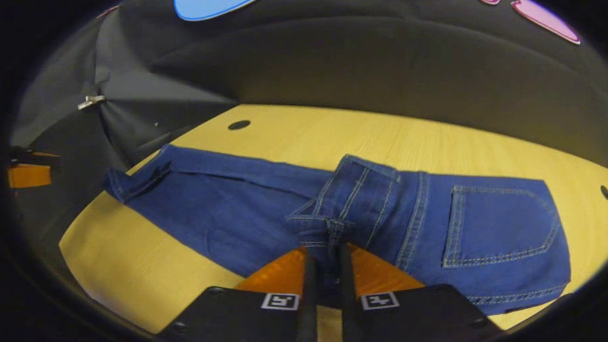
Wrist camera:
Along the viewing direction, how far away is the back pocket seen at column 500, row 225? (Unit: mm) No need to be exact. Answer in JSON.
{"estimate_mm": 132}

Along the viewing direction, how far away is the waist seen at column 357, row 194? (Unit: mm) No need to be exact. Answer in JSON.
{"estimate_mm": 190}

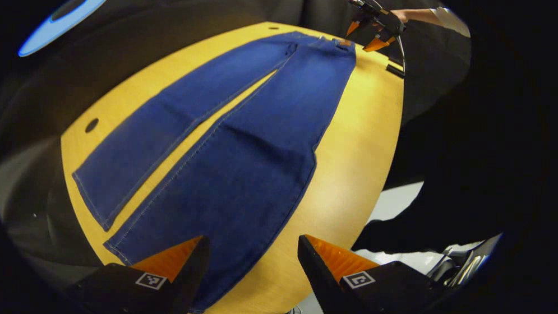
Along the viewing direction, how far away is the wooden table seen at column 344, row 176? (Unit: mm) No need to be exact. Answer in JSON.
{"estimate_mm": 259}

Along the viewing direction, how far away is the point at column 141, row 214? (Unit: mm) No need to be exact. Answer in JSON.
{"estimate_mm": 189}

